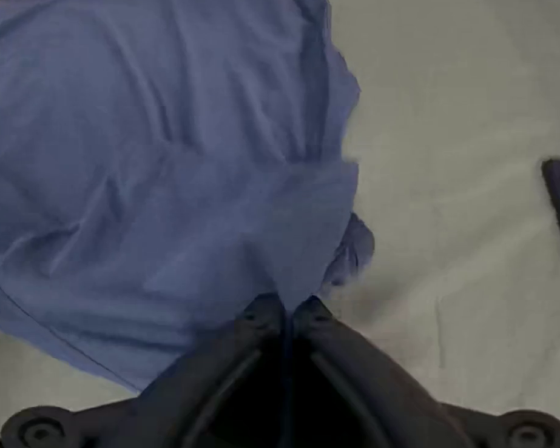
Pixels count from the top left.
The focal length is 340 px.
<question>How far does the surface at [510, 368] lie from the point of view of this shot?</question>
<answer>Roughly 18.6 centimetres</answer>
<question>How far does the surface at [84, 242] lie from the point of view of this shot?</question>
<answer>Roughly 18.9 centimetres</answer>
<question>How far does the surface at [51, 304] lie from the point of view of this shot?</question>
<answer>Roughly 17.2 centimetres</answer>
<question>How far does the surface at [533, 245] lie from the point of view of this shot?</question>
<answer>Roughly 22.6 centimetres</answer>
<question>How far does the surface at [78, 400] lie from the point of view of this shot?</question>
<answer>Roughly 17.1 centimetres</answer>
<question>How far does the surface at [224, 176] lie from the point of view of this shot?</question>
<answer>Roughly 21.3 centimetres</answer>
